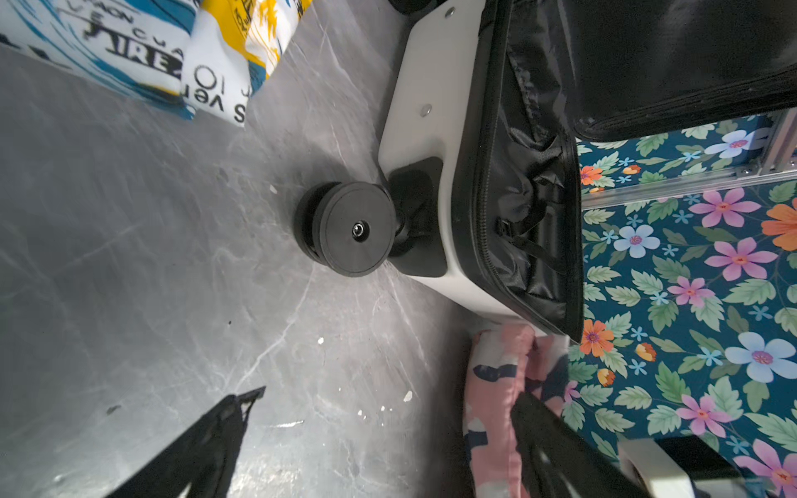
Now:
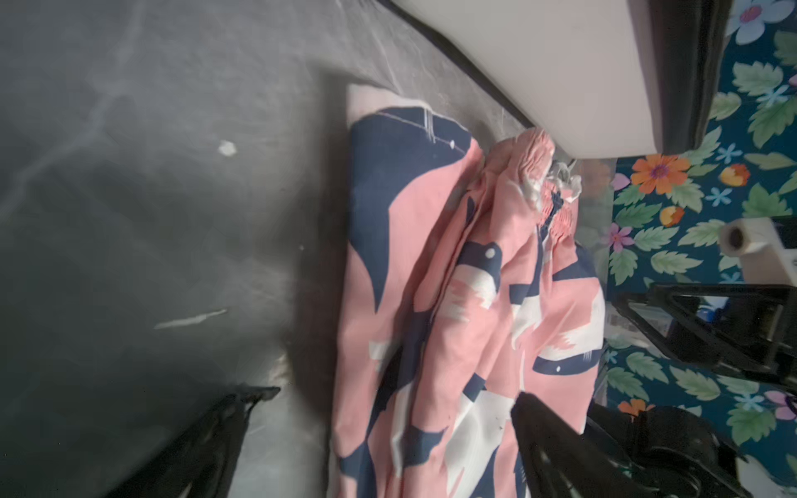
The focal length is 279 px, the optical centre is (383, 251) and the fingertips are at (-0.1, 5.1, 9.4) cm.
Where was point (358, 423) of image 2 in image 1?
out of view
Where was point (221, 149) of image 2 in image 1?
[318, 341]
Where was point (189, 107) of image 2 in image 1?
[311, 325]
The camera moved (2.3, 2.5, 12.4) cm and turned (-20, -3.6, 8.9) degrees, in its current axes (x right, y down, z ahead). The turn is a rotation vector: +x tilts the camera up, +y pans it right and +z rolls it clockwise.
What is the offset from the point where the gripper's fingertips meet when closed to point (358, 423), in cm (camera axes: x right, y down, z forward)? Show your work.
In image 1: out of view, so can't triangulate
Depth by eye ≈ 11.3 cm
Right of the camera ≈ -1.0 cm
Down from the camera ≈ 6.5 cm
From the fingertips = (right, down, depth) − fingertips = (-1.0, 6.5, 11.3) − (-0.1, 5.1, 9.4) = (-0.9, 1.4, 1.9) cm
Between the fingers? no
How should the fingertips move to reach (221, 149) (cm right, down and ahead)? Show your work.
In image 1: (318, 341)
Lens distortion: small
Without the rotation = (318, 341) rotated by (20, 3.6, -8.9) degrees = (346, 248)
Parallax in x = 346 − 221 = 125 px
Pixels from centre = 346 − 383 = -37 px
Depth = (focal length × move right − pixels from centre × move ahead) / parallax = (279 × 2.3 − (-37) × 12.4) / 125 = (641.7 − (-458.8)) / 125 = 1100.5 / 125 = 8.8 cm
Right of the camera ≈ -5.1 cm
Down from the camera ≈ -3.0 cm
From the fingertips = (right, down, depth) − fingertips = (-5.1, -3.0, 8.8) − (-0.1, 5.1, 9.4) = (-5.0, -8.1, -0.6) cm
Between the fingers? no
